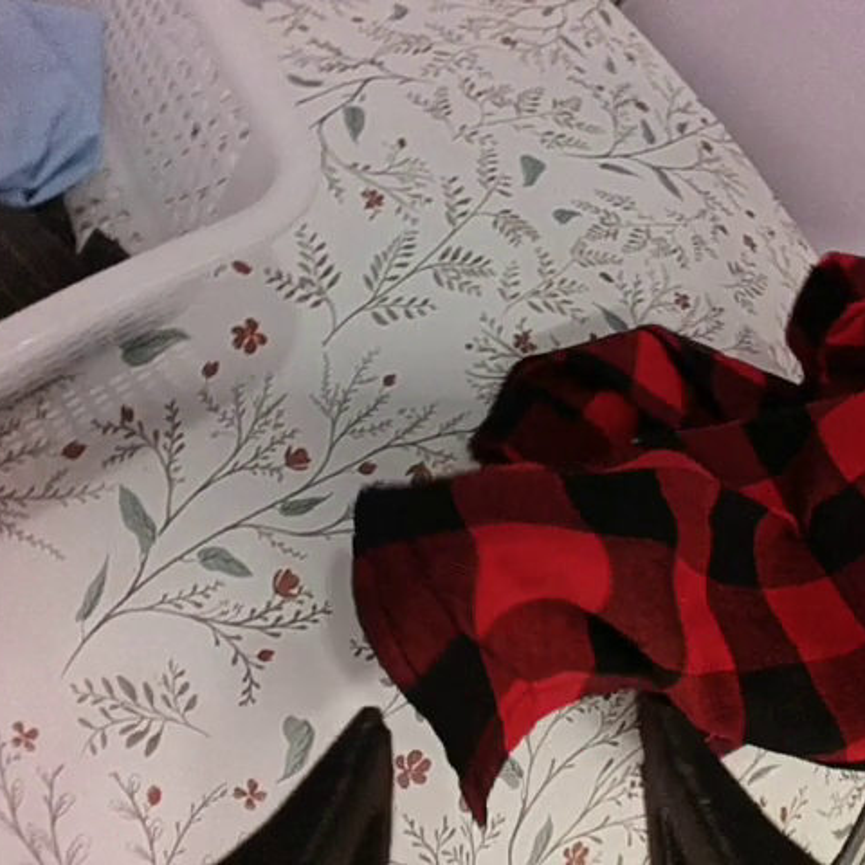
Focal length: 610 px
Is the light blue cloth @ (11, 161) beyond a 200 mm straight-line reach from the fingertips of the gripper? (yes/no)
yes
Horizontally in the photo, is the path from the white plastic basket @ (208, 175) to the light blue cloth @ (11, 161) to the right or to the left?
left
